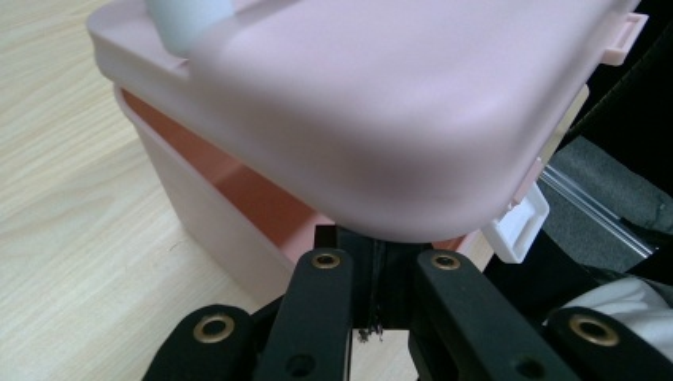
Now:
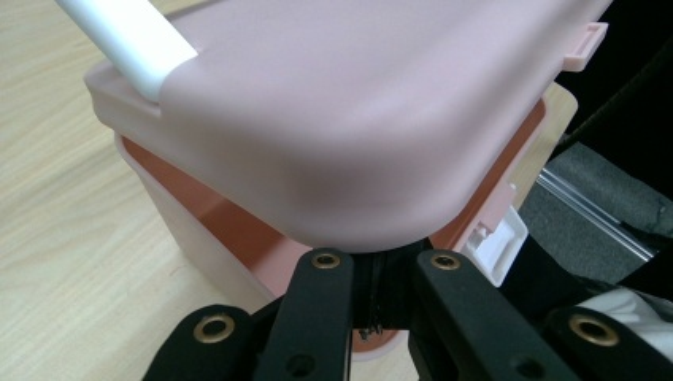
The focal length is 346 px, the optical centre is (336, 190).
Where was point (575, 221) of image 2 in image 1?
[575, 216]
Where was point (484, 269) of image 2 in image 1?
[506, 243]
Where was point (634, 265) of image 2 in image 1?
[632, 262]
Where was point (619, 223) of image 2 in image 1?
[619, 218]
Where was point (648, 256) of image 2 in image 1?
[647, 253]
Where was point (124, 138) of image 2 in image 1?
[126, 92]
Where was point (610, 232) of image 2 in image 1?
[609, 228]
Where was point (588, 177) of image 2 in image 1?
[589, 172]
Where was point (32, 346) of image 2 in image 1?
[24, 319]
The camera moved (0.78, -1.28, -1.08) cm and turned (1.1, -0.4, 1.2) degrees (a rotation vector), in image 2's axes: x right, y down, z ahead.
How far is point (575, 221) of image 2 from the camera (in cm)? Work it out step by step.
Match in image 1: (575, 216)
Lens distortion: small
With the camera's turn undone = (575, 216) rotated by (-1.1, 0.4, -1.2) degrees = (580, 218)
Disparity in x = 580 - 575 = 5 px, too small to triangulate
Estimated depth ≈ 118.8 cm
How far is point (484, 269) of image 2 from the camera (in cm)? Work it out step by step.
Match in image 1: (506, 243)
Lens distortion: small
With the camera's turn undone = (506, 243) rotated by (-1.1, 0.4, -1.2) degrees = (511, 246)
Disparity in x = 511 - 484 = 27 px
Pixels from centre = 511 - 336 = 175 px
Depth = (focal length * move right - pixels from centre * move ahead) / disparity = (346 * 0.78 - 175 * (-1.08)) / 27 = (269.88 - (-189)) / 27 = 458.88 / 27 = 17.0 cm
